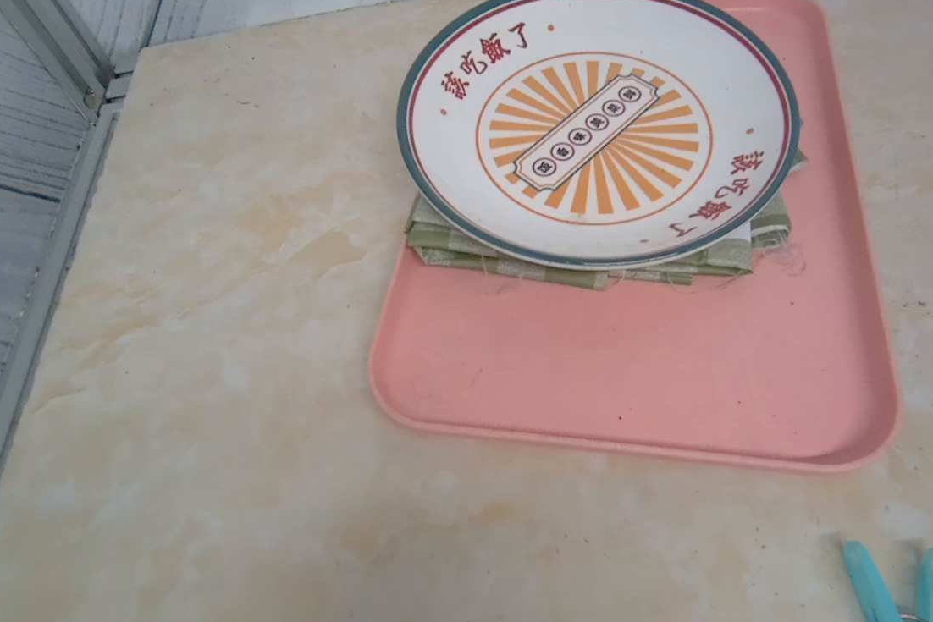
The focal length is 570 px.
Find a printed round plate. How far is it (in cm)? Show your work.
Pixel: (595, 123)
Edges: (397, 124), (797, 124)
Size in pixels = 797 - 397 = 400 px
Real size ≈ 19.1 cm
Depth = focal length × real size / size in pixels = 570 × 19.1 / 400 = 27.2 cm
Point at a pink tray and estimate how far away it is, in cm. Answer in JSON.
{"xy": [742, 370], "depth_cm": 24.2}
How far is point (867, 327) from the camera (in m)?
0.243
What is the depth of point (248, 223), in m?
0.318
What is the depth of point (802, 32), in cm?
34.1
